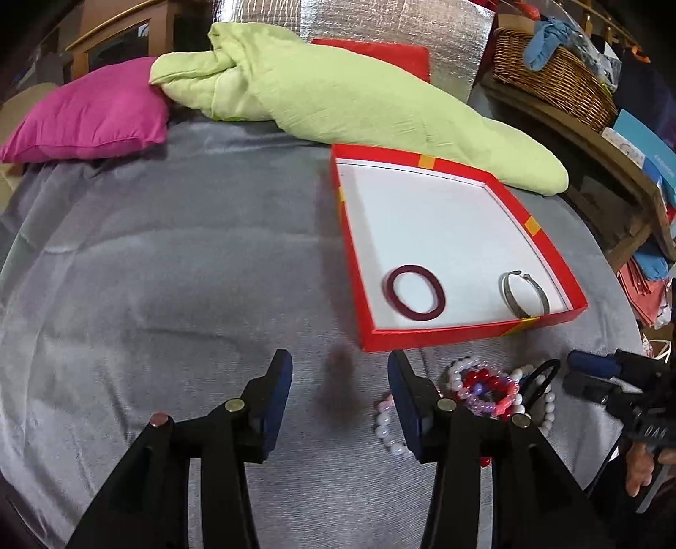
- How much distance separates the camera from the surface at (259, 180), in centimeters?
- 28.4 centimetres.
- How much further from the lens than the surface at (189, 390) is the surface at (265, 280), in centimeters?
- 6.0 centimetres.
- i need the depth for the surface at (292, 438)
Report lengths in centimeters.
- 13.0 centimetres.
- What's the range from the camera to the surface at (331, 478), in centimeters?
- 11.9 centimetres.
